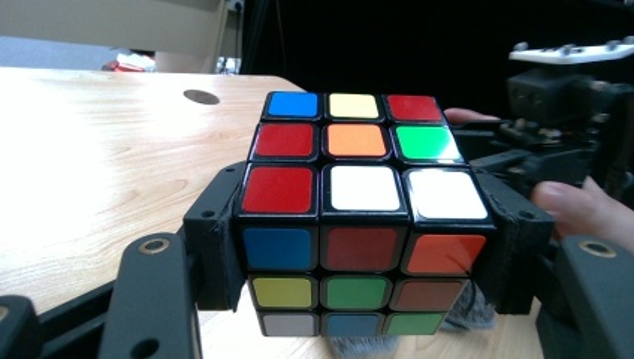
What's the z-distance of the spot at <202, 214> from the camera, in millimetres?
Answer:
~74 millimetres.
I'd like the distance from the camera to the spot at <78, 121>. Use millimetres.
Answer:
~303 millimetres.
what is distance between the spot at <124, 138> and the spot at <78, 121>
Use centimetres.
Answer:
~4.5 centimetres.
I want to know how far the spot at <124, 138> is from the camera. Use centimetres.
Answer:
~30.6 centimetres.
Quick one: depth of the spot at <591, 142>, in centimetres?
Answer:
~20.1 centimetres.
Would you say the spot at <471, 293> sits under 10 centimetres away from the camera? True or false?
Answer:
False.
